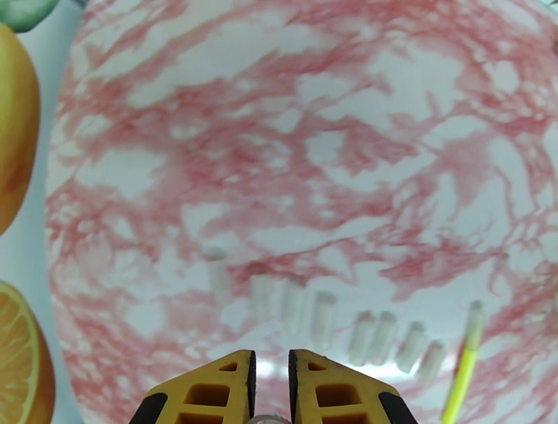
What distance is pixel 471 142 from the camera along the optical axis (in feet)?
0.662

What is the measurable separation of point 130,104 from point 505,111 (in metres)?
0.356

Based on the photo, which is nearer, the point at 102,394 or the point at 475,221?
the point at 475,221

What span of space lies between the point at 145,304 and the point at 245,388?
20.8 cm

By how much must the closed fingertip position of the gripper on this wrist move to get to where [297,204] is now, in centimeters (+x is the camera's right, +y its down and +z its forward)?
(1.6, -5.7, 13.2)

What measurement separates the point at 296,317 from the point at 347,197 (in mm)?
101

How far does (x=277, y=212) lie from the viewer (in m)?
0.224

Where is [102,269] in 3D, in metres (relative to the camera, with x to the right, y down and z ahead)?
(-0.164, 0.051, 0.246)

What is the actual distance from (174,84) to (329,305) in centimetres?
22.8

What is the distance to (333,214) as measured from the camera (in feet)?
0.717

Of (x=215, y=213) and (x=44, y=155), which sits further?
(x=44, y=155)

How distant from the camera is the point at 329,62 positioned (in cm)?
21.6

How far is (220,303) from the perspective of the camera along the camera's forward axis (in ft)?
0.757

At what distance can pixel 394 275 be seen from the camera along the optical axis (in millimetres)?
213

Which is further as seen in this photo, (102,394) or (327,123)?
(102,394)

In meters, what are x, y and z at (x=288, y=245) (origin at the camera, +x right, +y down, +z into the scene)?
(0.011, 0.022, 0.223)

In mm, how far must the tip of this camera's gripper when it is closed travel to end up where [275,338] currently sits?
145

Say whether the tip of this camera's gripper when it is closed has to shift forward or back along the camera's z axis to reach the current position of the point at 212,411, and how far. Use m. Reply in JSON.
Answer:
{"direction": "back", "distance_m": 0.035}

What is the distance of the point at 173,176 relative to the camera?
234mm

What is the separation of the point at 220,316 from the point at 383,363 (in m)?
0.144

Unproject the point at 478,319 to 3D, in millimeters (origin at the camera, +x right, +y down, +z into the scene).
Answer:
(185, 92, 202)

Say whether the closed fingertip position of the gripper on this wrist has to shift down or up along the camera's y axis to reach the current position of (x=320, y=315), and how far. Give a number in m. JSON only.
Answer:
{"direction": "down", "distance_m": 0.029}

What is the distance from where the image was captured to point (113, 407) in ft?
0.830

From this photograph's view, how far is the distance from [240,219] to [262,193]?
0.026 meters

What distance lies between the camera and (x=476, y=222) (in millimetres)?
203
